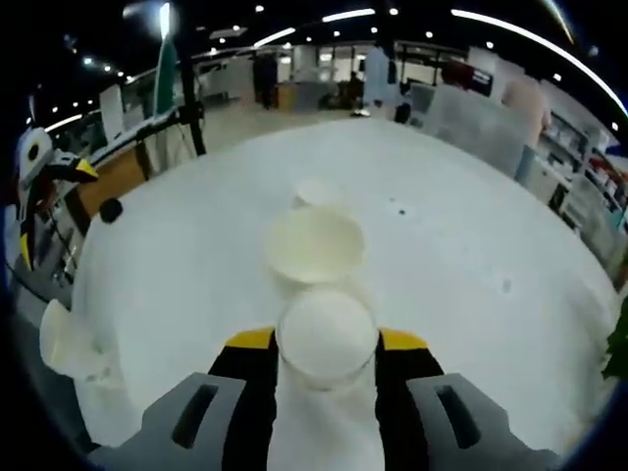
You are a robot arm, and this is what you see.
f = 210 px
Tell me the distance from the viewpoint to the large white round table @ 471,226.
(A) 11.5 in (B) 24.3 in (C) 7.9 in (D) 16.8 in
(A) 11.5 in
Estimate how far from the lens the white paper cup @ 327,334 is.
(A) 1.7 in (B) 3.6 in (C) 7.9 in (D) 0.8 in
(B) 3.6 in
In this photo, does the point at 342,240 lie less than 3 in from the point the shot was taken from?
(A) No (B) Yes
(A) No
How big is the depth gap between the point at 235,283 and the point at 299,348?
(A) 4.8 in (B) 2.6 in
(A) 4.8 in
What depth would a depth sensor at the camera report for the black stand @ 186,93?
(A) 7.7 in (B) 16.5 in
(B) 16.5 in
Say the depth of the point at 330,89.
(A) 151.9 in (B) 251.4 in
(A) 151.9 in
